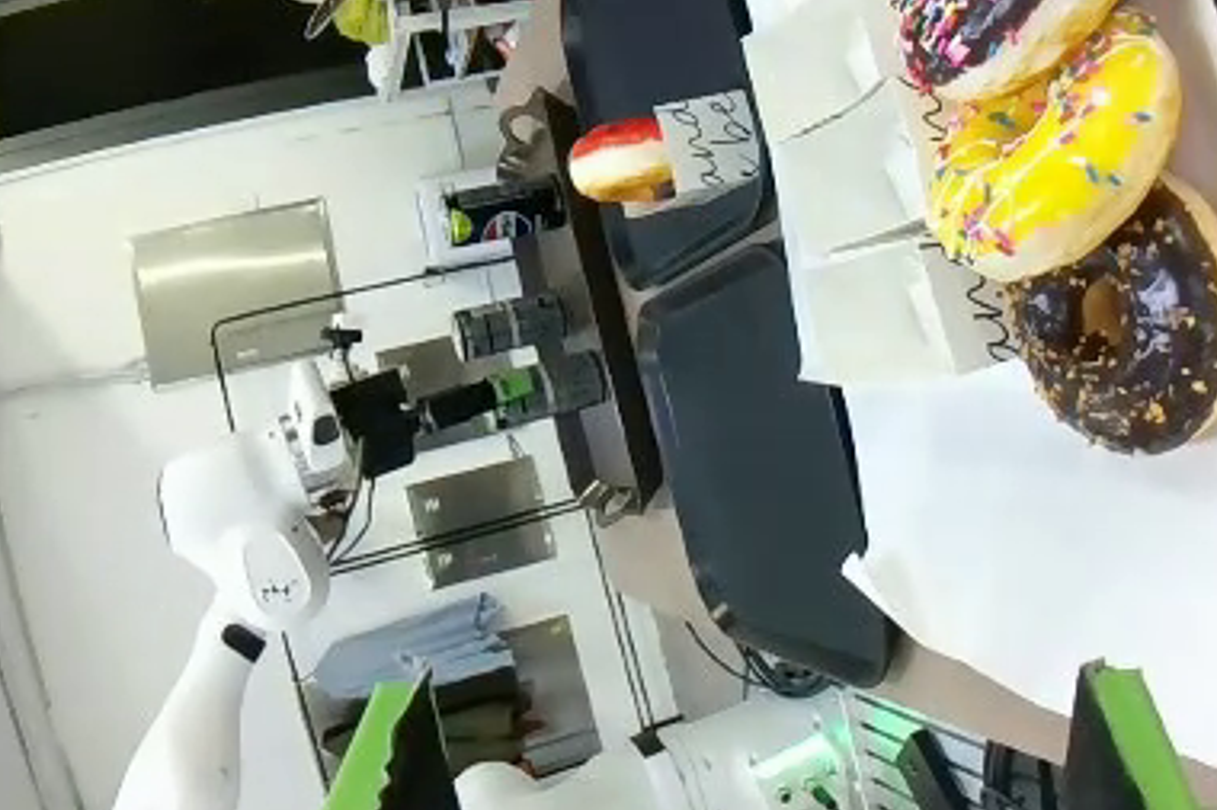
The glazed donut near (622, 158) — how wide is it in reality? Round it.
5 cm
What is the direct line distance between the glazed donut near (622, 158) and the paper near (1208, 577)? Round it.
40 cm
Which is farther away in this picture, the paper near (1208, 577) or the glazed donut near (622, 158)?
the glazed donut
